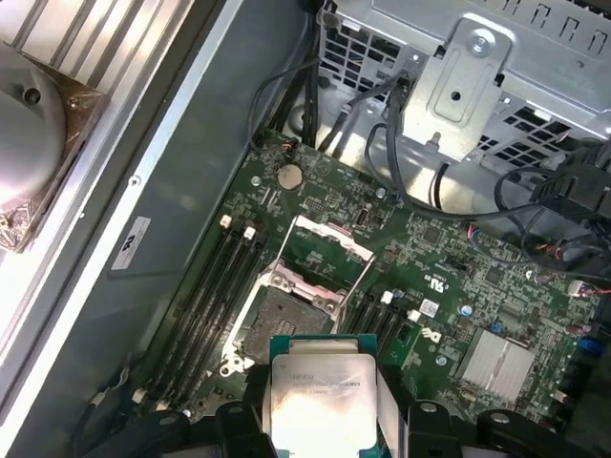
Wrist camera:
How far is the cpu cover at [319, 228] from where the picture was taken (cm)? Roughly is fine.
26 centimeters.
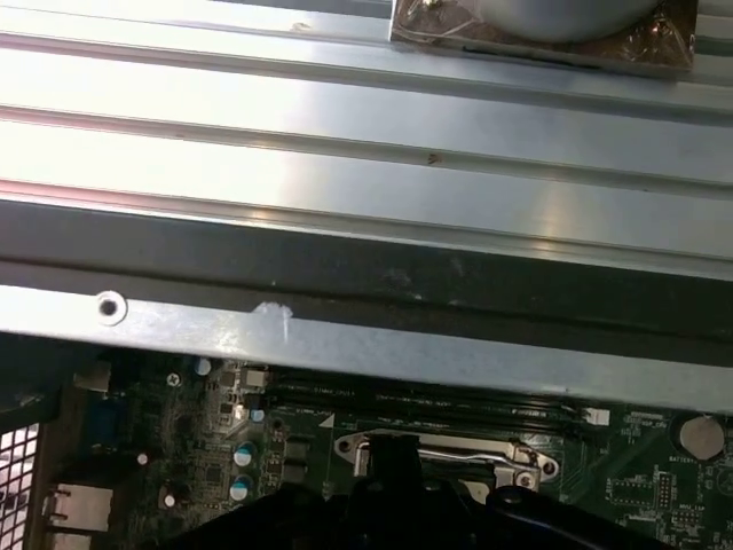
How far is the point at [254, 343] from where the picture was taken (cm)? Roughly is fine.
6 centimeters.
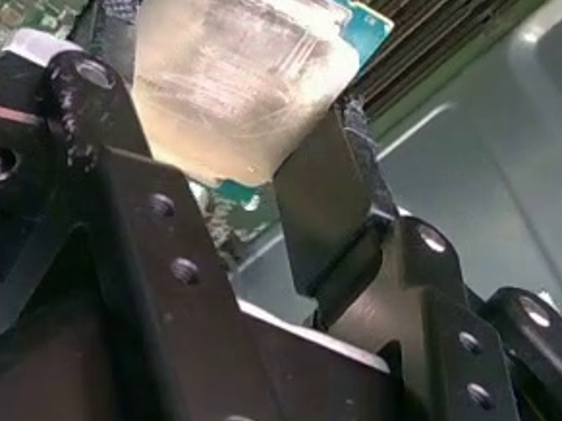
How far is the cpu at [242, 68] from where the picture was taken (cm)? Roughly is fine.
14 centimeters.
